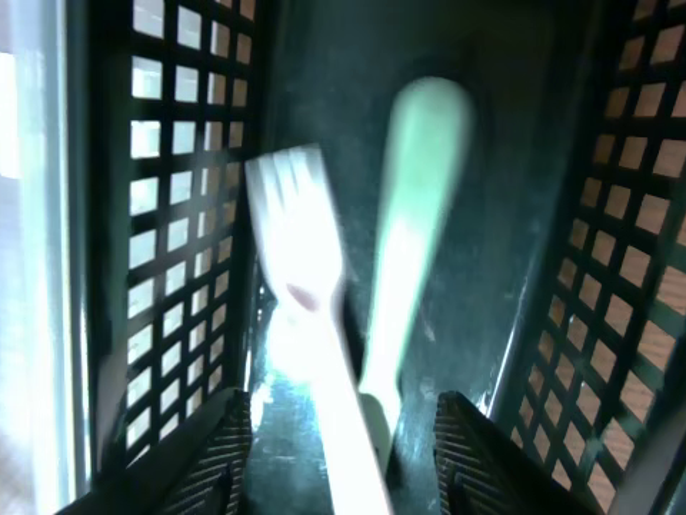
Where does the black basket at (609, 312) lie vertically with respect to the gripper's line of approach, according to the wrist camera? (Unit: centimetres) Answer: up by 0.9
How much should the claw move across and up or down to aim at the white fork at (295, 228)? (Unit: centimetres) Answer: left by 1.6, up by 1.4
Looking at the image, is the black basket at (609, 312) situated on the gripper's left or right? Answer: right
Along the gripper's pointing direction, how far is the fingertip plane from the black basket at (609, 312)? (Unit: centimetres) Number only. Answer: 2.9
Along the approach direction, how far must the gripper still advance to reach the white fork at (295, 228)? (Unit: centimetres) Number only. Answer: 7.6
